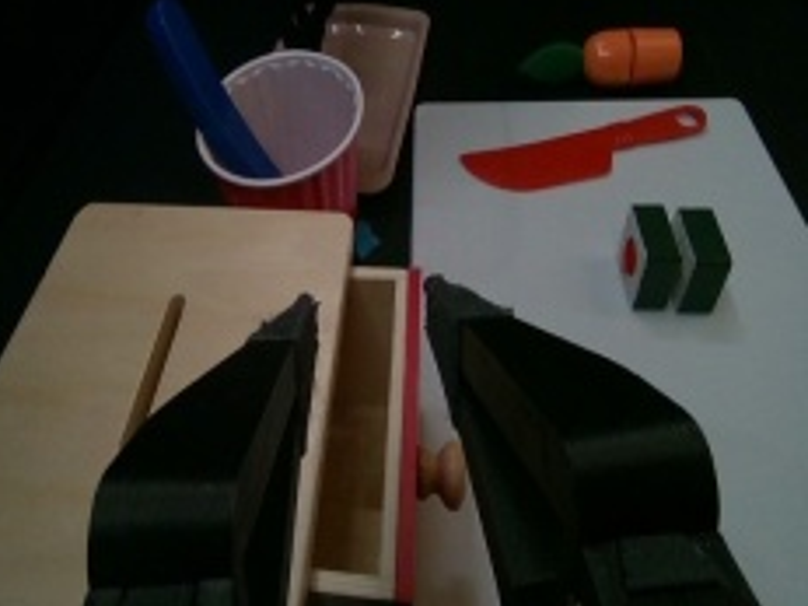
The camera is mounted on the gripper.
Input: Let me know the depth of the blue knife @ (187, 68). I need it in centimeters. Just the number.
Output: 29.4
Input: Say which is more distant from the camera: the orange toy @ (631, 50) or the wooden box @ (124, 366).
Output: orange toy
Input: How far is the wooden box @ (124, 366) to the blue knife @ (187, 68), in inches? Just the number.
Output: 5.1
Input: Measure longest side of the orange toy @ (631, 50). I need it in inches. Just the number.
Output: 2.9
